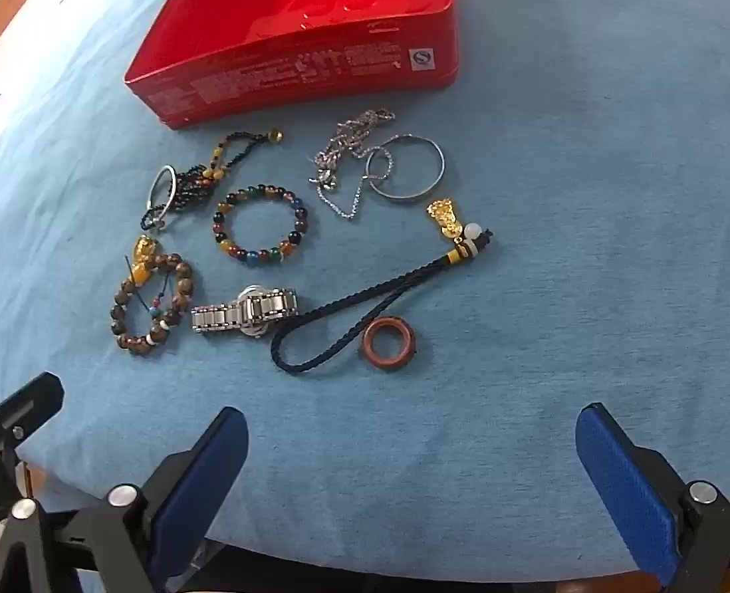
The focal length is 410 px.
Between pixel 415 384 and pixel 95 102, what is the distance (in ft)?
1.485

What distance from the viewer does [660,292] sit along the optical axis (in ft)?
0.632

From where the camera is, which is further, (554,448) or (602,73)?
(602,73)

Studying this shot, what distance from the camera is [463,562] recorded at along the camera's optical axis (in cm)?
18.7

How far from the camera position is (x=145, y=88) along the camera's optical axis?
248 mm

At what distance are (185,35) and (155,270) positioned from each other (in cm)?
22.6

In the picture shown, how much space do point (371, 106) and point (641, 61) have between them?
21.8 centimetres

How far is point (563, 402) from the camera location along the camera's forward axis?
0.639 feet

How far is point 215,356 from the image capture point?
0.247m

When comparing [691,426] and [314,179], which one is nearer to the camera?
[691,426]

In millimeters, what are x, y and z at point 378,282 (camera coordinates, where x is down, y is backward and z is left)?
(-8, -233, -8)

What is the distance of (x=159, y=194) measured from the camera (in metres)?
0.289

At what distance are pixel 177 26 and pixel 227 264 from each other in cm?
24.2

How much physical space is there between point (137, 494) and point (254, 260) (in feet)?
0.631

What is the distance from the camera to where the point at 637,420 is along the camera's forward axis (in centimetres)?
18.2

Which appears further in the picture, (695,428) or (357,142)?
(357,142)

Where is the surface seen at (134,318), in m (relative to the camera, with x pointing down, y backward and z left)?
(0.017, -0.269, 0.172)

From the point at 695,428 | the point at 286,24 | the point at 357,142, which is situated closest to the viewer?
the point at 695,428

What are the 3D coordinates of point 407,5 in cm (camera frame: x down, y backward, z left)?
(-24.5, -27.9, -2.8)

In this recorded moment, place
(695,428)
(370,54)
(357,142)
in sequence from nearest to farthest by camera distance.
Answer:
(695,428)
(370,54)
(357,142)

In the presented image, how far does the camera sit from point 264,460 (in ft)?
0.736

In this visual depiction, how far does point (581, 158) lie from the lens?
0.220 m

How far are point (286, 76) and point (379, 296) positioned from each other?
0.533 feet
